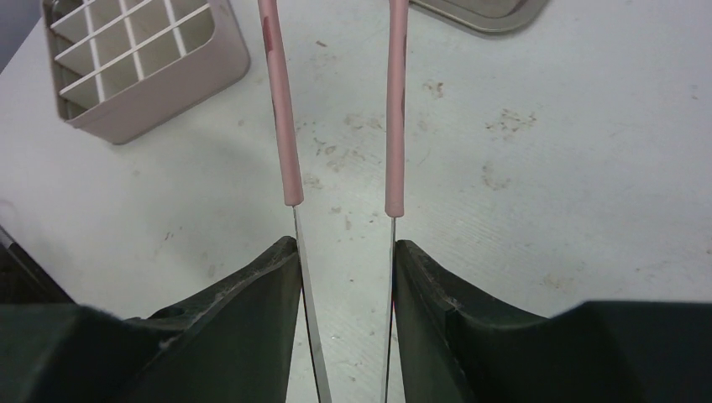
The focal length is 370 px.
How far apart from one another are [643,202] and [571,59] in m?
0.125

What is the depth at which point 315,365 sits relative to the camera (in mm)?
287

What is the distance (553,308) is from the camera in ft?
0.838

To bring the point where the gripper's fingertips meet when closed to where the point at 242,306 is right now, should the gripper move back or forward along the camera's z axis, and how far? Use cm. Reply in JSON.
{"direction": "back", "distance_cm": 7.1}

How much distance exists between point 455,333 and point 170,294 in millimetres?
335

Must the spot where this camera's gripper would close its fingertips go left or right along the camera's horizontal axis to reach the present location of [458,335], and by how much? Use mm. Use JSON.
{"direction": "right", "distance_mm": 20}

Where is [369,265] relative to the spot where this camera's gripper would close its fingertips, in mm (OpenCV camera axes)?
(16, 34, 145)

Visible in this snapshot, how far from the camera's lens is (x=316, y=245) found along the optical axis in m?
0.310

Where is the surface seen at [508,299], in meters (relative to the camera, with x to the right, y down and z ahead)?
(0.113, 0.071, 0.264)

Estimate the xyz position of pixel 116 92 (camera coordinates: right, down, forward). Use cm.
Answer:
(-23.8, -10.9, 36.2)

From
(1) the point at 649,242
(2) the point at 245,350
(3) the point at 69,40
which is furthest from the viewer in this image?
(3) the point at 69,40

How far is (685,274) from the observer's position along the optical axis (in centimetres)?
24.1

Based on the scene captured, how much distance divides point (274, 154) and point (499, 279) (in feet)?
0.719

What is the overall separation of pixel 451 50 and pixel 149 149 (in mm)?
316

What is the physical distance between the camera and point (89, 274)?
36.2 centimetres

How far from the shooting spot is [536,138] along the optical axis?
0.934ft

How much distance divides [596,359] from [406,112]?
30.0cm

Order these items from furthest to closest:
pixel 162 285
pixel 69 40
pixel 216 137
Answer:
1. pixel 69 40
2. pixel 216 137
3. pixel 162 285

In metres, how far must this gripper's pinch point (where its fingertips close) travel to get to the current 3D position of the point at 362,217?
0.157

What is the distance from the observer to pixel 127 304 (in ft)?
1.125

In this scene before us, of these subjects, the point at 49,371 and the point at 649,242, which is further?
the point at 649,242

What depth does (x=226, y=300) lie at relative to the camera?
79mm

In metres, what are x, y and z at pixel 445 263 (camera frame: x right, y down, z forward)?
(0.071, 0.048, 0.281)

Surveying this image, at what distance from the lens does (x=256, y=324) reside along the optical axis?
80mm

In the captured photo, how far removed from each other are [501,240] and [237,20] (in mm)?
347

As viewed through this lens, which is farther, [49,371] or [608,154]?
[608,154]

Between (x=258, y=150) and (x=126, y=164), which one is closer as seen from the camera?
(x=258, y=150)
